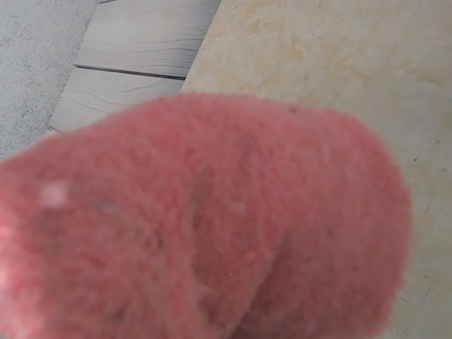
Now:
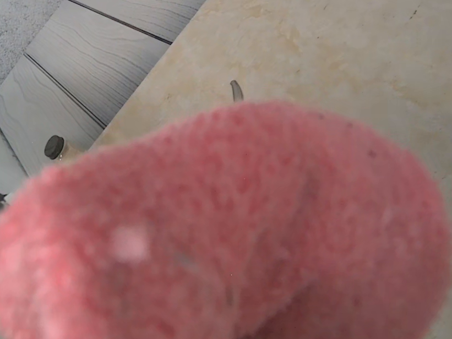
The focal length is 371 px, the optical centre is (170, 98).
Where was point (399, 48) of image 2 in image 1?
[403, 27]
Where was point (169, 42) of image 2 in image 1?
[182, 78]
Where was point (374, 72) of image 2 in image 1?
[382, 59]
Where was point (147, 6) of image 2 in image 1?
[153, 51]
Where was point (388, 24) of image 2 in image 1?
[386, 5]
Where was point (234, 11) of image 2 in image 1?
[236, 32]
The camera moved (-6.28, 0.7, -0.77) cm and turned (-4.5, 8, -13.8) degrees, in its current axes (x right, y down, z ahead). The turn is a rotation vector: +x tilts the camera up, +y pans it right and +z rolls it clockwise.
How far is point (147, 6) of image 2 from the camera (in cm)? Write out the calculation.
In image 1: (153, 51)
Lens distortion: small, but non-square pixels can throw off triangulation
Depth by eye: about 75.2 cm
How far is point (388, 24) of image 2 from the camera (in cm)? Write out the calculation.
In image 1: (386, 5)
Lens distortion: small, but non-square pixels can throw off triangulation
Depth by eye: about 46.7 cm
